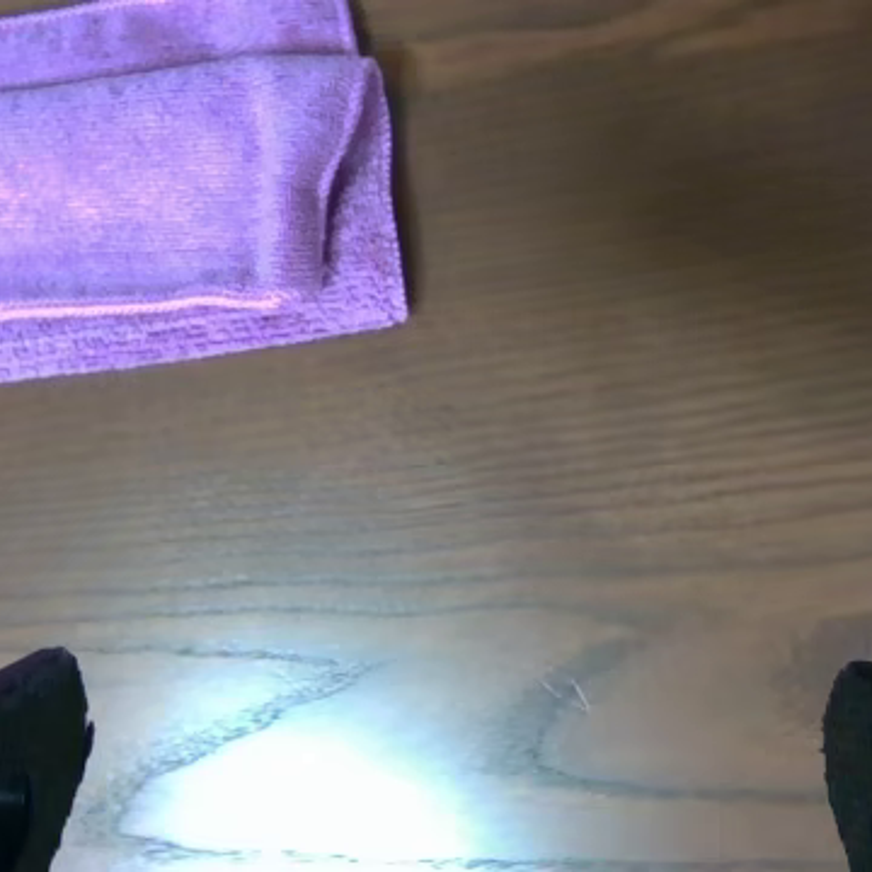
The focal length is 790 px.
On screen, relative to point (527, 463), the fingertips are lower.
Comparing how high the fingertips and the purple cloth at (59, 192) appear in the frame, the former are lower.
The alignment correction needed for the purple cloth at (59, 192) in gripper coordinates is 5.1 inches to the left and 1.4 inches up.
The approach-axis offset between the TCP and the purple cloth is 7.6 inches.
